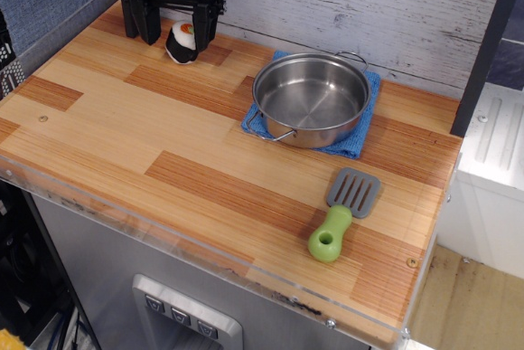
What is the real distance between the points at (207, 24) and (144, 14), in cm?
6.4
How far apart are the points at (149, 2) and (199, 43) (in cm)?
6.1
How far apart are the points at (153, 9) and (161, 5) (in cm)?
2.1
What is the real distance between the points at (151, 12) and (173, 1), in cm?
3.7
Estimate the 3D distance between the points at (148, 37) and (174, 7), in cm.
4.3
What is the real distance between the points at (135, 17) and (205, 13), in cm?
7.4
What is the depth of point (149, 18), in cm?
52.8
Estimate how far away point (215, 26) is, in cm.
52.7
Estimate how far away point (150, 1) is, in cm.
51.5
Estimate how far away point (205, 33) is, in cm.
50.7
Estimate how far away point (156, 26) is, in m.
0.546
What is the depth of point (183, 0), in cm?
50.4
